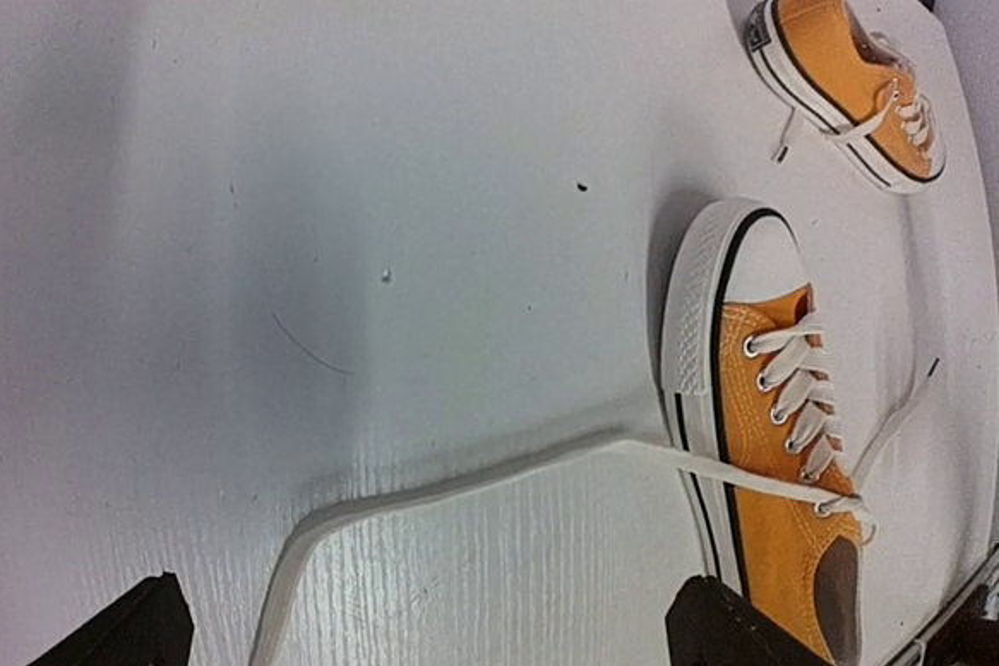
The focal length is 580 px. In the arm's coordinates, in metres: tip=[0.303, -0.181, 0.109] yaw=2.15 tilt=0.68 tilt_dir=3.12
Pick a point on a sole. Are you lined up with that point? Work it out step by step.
Sole: at (783, 76)
Spot straight below the gripper: (310, 499)
Offset right in the image: about 0.260 m
Offset up in the image: about 0.213 m
Image right, in the arm's axes = (cos(yaw), sin(yaw)) = (cos(2.15), sin(2.15)) = (-0.547, 0.837)
Image up, in the arm's axes = (-sin(yaw), cos(yaw)) = (-0.837, -0.547)
Move = offset right * image right + offset up * image up = 0.260 * (-0.547, 0.837) + 0.213 * (-0.837, -0.547) = (-0.321, 0.101) m
New position = tip + move = (0.303, -0.181) + (-0.321, 0.101) = (-0.018, -0.080) m
Length of the move = sqrt((-0.321)^2 + 0.101^2) = 0.337 m
Lined up (within 0.02 m)? 0.337 >= 0.02, so no
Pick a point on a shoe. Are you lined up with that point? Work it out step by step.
Shoe: at (749, 396)
Spot straight below the gripper: (310, 499)
Offset right in the image: about 0.176 m
Offset up in the image: about 0.030 m
Image right, in the arm's axes = (cos(yaw), sin(yaw)) = (cos(2.15), sin(2.15)) = (-0.547, 0.837)
Image up, in the arm's axes = (-sin(yaw), cos(yaw)) = (-0.837, -0.547)
Move = offset right * image right + offset up * image up = 0.176 * (-0.547, 0.837) + 0.030 * (-0.837, -0.547) = (-0.121, 0.131) m
New position = tip + move = (0.303, -0.181) + (-0.121, 0.131) = (0.182, -0.050) m
Length of the move = sqrt((-0.121)^2 + 0.131^2) = 0.178 m
Lined up (within 0.02 m)? 0.178 >= 0.02, so no
